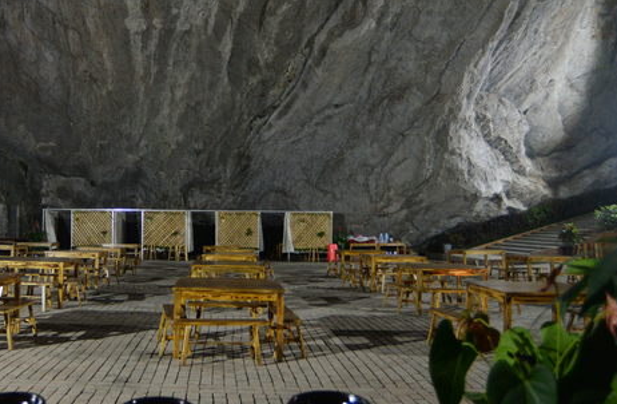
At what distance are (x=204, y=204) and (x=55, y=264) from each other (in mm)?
12586

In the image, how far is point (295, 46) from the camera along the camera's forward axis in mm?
17869

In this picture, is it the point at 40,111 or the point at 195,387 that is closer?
the point at 195,387

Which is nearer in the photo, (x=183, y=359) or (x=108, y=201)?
(x=183, y=359)

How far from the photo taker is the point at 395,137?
20215 millimetres

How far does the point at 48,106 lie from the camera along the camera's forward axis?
18.8 metres

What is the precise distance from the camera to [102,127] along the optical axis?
19297 millimetres

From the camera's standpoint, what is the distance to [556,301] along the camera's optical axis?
65.9 inches

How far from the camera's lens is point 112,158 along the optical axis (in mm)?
20098

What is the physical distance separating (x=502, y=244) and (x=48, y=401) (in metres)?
18.0

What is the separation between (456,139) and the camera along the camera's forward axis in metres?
20.4

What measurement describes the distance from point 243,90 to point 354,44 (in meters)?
3.56

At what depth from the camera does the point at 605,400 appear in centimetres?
151

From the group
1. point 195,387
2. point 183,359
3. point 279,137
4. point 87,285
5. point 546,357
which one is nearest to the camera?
point 546,357

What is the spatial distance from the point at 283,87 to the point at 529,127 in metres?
9.42

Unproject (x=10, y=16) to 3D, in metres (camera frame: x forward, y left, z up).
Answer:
(16.79, 8.87, 5.51)

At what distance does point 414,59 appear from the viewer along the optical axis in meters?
18.5

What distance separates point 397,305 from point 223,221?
1101 centimetres

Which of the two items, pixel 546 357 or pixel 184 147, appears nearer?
pixel 546 357

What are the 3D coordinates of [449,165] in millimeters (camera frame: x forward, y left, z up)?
(20612, -4421, 1205)

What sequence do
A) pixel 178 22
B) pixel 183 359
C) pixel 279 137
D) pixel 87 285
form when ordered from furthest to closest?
1. pixel 279 137
2. pixel 178 22
3. pixel 87 285
4. pixel 183 359

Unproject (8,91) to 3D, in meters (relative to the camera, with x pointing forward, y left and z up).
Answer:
(18.38, 9.73, 3.58)

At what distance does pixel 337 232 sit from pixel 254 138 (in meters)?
4.24
